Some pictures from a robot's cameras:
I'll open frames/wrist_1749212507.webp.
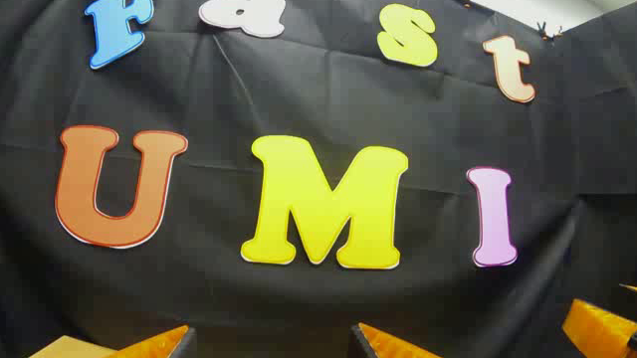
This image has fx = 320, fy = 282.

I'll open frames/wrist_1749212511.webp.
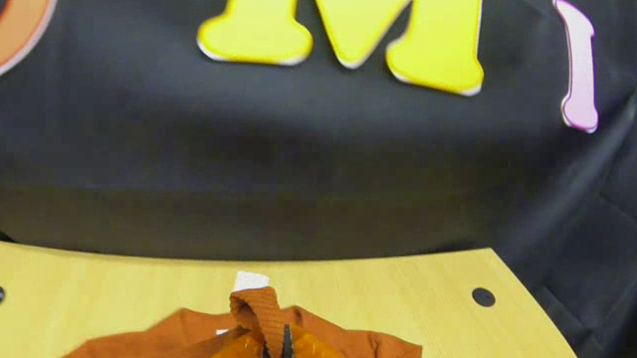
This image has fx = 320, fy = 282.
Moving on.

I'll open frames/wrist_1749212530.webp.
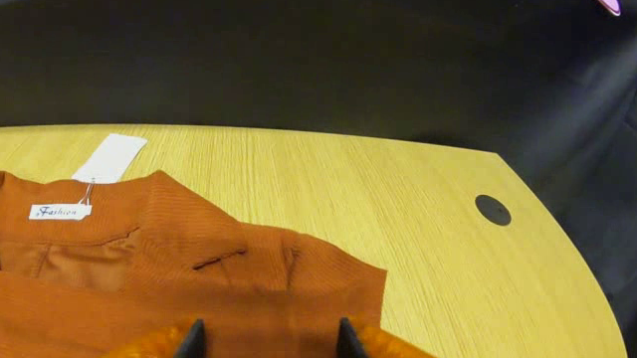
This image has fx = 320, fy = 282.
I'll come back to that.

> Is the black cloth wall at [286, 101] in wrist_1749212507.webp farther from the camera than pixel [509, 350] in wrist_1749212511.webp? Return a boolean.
true
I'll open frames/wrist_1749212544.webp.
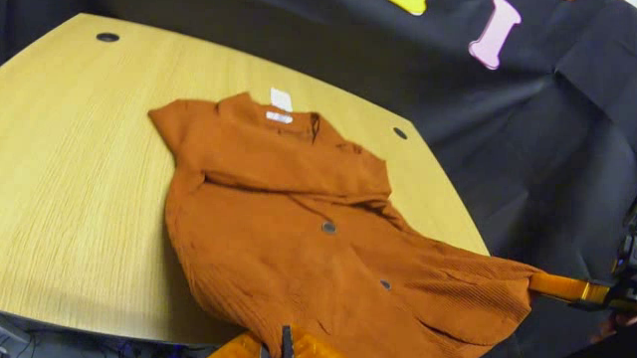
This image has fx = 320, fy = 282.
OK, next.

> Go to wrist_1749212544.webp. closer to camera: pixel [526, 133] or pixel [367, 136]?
pixel [367, 136]
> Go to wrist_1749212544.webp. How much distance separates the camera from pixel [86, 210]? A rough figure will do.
279 mm
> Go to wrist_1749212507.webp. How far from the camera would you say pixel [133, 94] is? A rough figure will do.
612 mm
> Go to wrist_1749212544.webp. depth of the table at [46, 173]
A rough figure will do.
270 mm
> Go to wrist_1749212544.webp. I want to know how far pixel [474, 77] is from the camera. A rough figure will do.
908 mm
